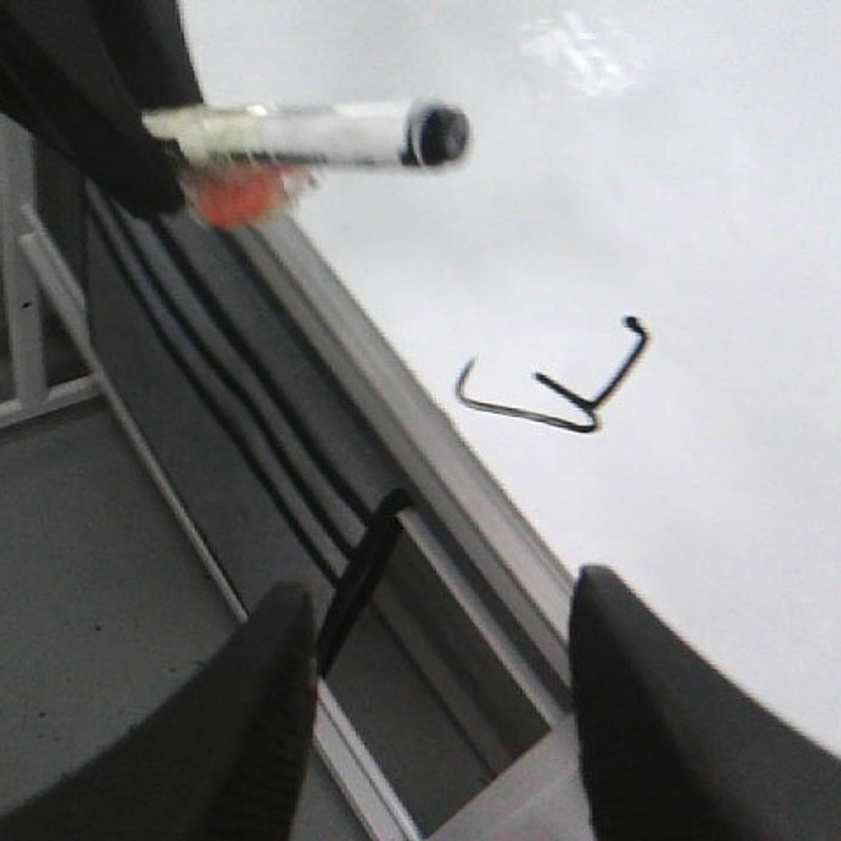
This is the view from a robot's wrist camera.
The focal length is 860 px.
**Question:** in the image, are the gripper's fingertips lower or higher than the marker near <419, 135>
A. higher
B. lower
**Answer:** B

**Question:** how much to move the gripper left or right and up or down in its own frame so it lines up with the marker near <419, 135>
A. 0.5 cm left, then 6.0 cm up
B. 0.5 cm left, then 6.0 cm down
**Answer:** A

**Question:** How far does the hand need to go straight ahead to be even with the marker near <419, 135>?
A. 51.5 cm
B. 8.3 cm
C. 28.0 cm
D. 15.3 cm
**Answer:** B

